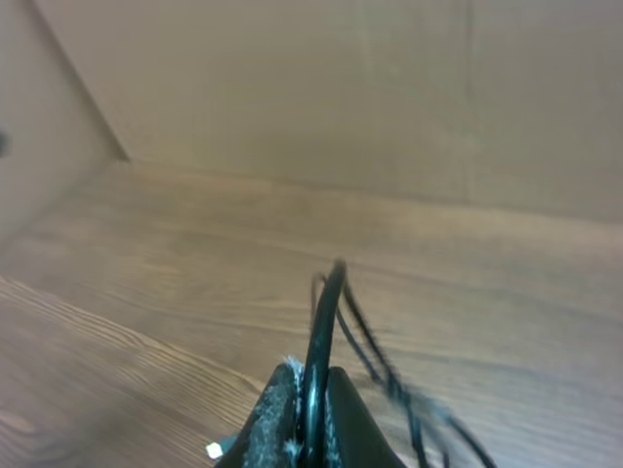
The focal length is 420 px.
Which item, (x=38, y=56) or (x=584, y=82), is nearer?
(x=584, y=82)

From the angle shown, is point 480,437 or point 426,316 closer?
point 480,437

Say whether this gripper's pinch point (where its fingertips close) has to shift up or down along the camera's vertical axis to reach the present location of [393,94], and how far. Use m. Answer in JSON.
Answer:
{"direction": "up", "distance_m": 0.233}

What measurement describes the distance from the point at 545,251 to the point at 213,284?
1.579ft

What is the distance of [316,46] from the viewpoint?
1.979 ft

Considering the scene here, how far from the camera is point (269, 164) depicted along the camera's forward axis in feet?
2.700

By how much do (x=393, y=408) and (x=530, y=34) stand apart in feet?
1.448

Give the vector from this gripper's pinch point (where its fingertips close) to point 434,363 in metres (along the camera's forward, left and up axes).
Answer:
(0.383, -0.138, -0.113)

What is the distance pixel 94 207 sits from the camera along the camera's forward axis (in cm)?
93.3

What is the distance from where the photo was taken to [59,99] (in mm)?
947

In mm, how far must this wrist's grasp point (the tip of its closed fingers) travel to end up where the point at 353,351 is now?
437

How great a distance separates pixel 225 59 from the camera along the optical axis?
0.701 m

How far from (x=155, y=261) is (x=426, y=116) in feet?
1.667

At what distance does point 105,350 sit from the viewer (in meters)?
0.619

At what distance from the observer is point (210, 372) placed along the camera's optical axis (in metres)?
0.545

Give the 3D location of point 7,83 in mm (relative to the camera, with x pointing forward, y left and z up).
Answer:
(858, 616, 304)

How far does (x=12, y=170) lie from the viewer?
0.897 metres

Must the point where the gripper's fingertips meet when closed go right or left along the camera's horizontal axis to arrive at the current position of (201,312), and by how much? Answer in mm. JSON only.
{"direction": "left", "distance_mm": 163}

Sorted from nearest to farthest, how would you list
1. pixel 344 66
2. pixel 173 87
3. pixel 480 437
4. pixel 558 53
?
pixel 480 437 → pixel 558 53 → pixel 344 66 → pixel 173 87

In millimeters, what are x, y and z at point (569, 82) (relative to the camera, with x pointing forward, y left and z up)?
(476, -298, 175)

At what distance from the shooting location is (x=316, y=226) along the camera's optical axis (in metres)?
0.702

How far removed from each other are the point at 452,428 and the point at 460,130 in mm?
382

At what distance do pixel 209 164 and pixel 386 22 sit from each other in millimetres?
509

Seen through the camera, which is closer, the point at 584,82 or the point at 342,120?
the point at 584,82

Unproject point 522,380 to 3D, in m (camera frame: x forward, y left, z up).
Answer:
(0.440, -0.224, -0.155)

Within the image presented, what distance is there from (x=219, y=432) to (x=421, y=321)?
27.1 centimetres

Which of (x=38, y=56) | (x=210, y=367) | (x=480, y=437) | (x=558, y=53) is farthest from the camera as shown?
(x=38, y=56)
